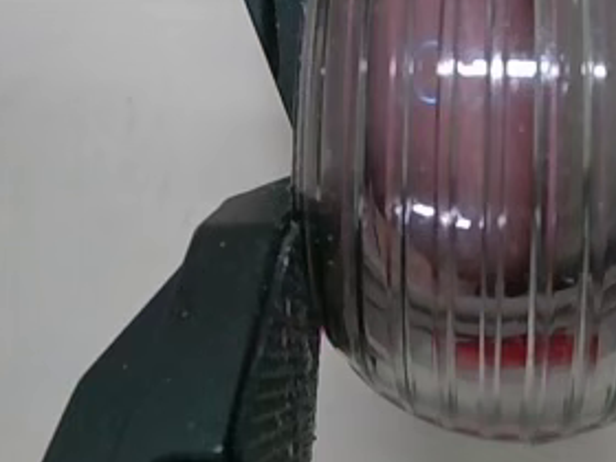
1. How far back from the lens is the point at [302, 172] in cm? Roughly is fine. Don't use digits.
Nine centimetres
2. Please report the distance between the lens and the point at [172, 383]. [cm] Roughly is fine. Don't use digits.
Seven centimetres
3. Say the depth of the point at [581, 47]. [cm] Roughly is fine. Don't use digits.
Seven centimetres
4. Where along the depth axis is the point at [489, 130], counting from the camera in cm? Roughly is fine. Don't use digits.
Seven centimetres
